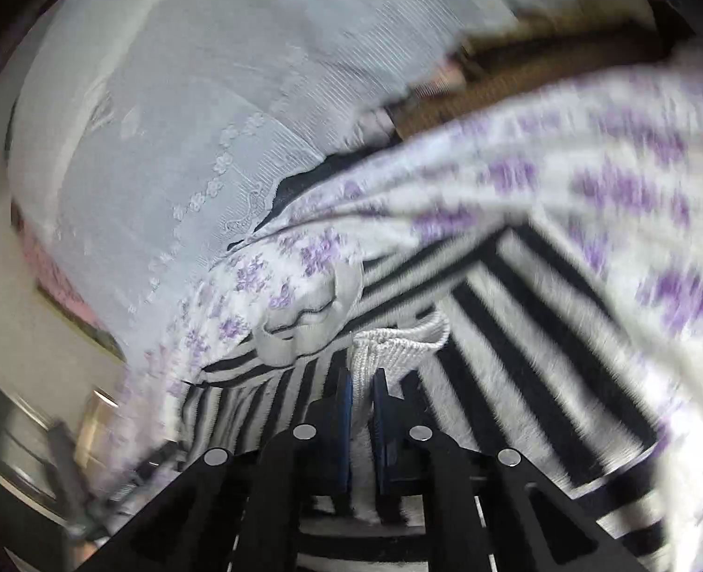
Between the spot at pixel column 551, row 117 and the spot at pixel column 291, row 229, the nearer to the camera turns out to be the spot at pixel column 551, row 117.
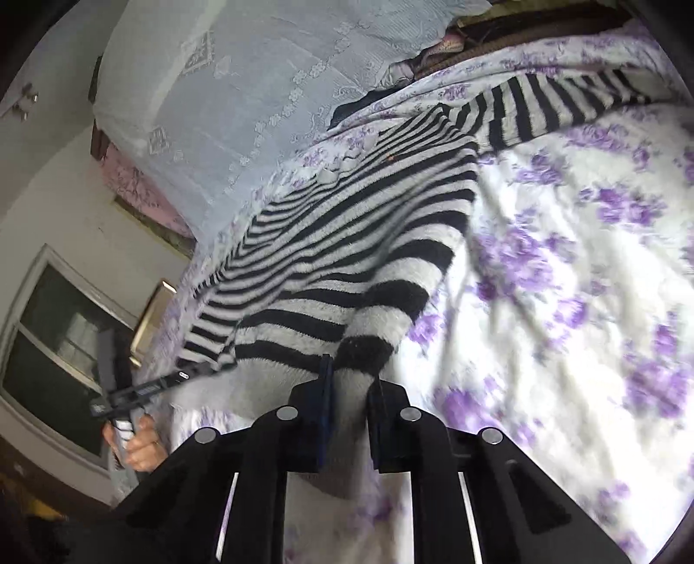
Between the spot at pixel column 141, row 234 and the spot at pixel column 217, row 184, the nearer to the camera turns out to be the spot at pixel column 217, row 184.
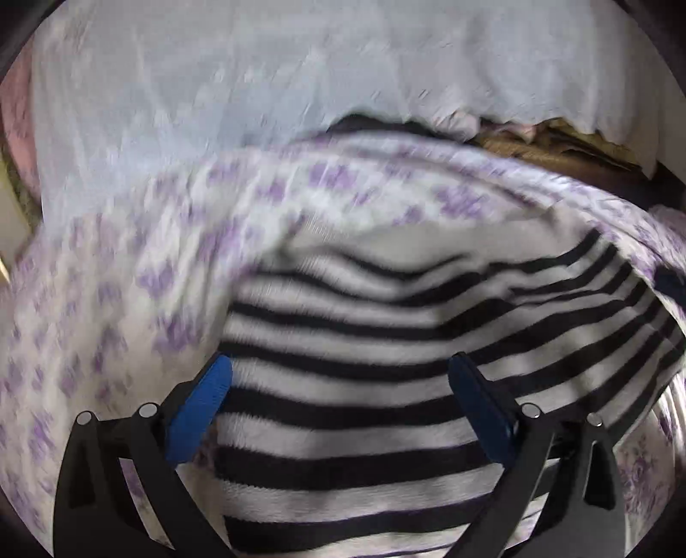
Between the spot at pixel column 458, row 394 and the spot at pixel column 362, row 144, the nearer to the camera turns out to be the spot at pixel column 458, row 394.
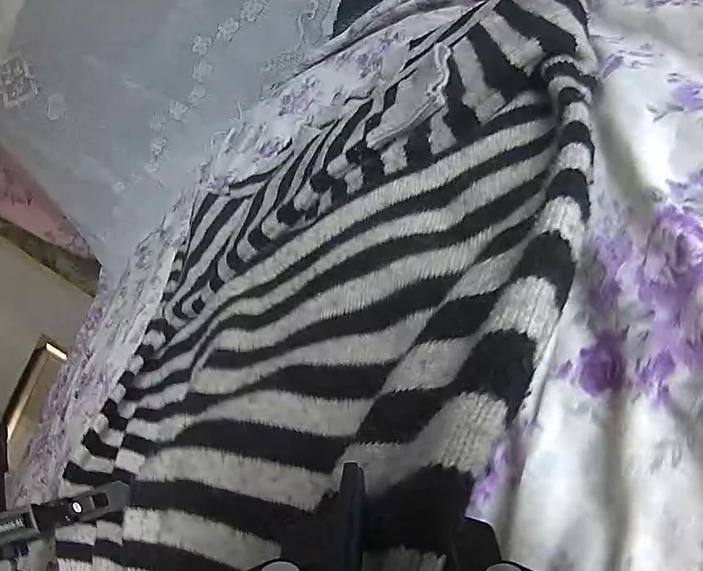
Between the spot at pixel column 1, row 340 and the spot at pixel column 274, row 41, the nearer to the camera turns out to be the spot at pixel column 274, row 41.
